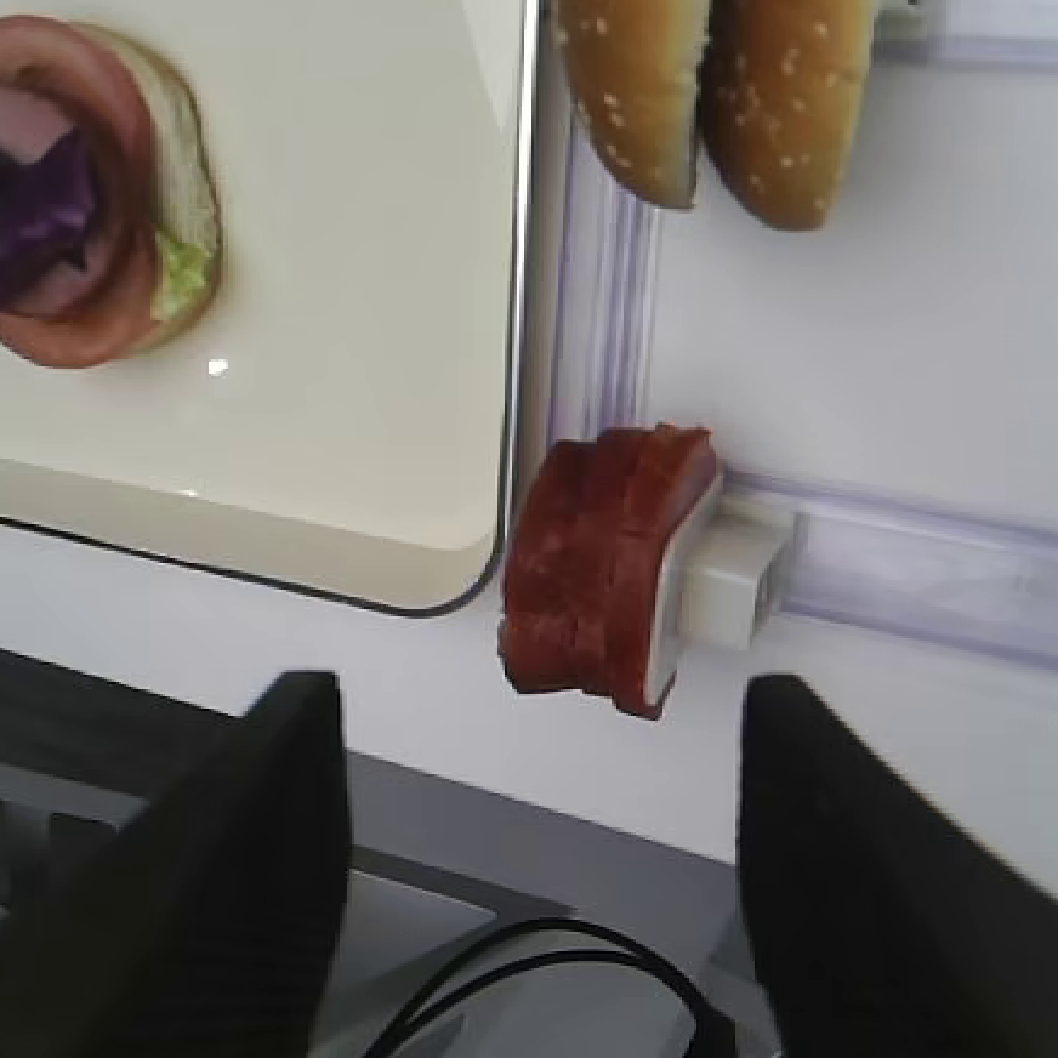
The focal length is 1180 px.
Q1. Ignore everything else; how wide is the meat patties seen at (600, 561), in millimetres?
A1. 37

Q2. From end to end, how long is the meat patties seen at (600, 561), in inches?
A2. 2.4

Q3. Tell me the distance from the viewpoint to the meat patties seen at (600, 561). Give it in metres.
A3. 0.246

